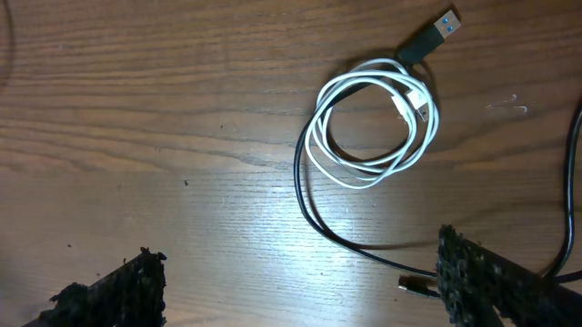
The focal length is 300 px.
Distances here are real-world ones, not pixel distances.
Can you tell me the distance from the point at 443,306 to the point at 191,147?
0.270m

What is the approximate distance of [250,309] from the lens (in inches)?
12.47

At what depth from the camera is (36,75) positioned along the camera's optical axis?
26.3 cm

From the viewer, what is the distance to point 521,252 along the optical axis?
0.770ft

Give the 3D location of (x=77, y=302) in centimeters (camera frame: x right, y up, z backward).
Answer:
(-4.6, -3.1, -6.4)

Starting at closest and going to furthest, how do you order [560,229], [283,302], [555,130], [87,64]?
[555,130] < [560,229] < [87,64] < [283,302]

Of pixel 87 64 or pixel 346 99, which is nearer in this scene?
pixel 346 99

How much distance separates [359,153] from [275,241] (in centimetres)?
11.5

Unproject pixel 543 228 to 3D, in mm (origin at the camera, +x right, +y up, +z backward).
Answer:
(196, -51, -225)

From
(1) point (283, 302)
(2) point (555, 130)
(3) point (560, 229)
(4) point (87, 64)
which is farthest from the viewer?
(1) point (283, 302)

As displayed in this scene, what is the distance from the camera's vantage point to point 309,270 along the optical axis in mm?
283

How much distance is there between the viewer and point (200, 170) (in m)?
0.265

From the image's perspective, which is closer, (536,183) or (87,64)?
(536,183)

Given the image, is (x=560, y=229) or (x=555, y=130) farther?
(x=560, y=229)

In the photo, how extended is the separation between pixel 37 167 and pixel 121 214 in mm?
100

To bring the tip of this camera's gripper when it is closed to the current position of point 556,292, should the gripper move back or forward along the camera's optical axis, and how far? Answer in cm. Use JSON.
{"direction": "back", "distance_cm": 3.7}

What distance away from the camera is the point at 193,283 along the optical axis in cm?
32.0

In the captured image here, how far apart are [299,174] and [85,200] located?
0.756ft

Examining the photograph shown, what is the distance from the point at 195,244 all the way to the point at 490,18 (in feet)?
1.001

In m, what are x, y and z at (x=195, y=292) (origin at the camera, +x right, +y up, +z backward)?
(-0.103, -0.143, -0.324)

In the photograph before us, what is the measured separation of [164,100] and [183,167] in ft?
0.201

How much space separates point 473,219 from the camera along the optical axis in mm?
233

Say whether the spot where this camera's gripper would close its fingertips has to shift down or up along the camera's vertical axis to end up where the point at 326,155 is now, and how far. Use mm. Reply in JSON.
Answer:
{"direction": "up", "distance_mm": 40}

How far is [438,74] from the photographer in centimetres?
20.1

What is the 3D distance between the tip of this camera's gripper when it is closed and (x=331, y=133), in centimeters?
15.1

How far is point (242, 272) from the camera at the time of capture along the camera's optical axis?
11.83 inches

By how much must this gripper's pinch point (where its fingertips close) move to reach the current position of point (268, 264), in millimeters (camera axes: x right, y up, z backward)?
(-19, -66, -195)
